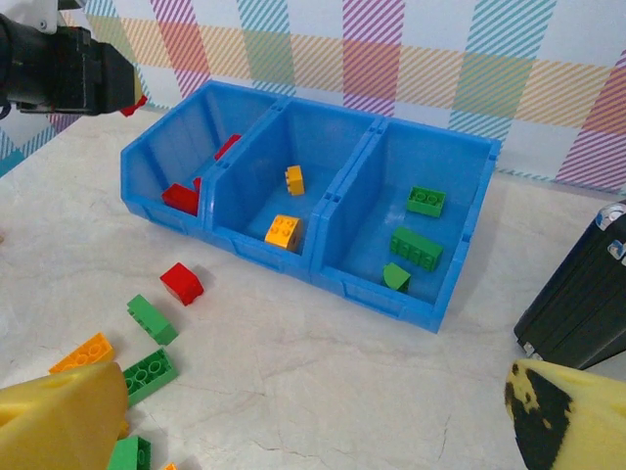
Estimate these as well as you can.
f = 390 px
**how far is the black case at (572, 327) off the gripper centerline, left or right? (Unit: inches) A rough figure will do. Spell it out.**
right by nine inches

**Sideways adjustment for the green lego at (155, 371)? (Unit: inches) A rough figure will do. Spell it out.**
left by seven inches

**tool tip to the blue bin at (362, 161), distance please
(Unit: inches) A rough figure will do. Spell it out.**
sixteen inches

